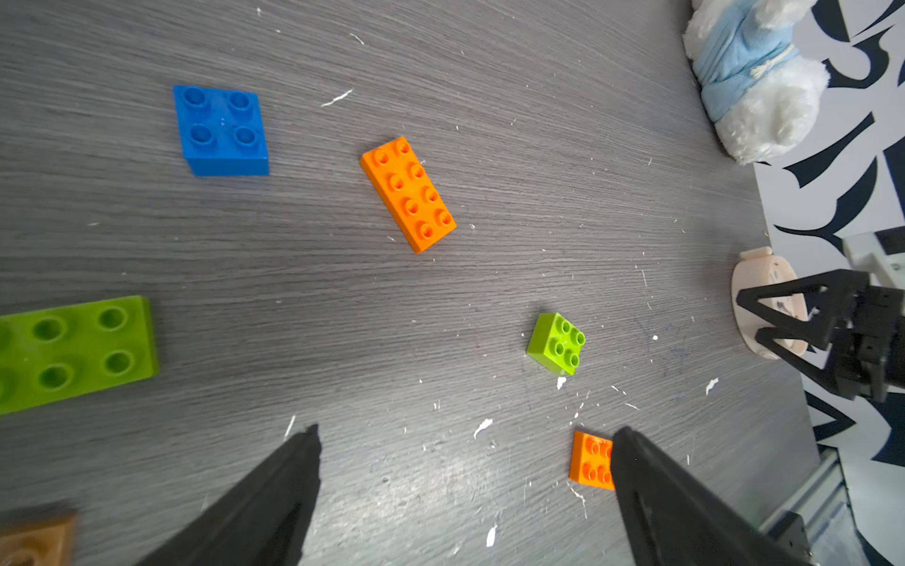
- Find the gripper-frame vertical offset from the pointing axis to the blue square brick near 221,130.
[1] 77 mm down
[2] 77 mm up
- [2]
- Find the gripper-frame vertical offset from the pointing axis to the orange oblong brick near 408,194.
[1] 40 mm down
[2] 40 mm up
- [2]
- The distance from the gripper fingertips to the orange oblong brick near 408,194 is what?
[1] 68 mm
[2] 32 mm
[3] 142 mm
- [3]
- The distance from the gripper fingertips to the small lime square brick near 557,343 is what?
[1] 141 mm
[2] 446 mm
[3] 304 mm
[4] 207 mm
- [1]
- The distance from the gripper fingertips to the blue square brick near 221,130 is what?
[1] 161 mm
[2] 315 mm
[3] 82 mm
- [1]
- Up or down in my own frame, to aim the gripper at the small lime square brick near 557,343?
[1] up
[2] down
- [2]
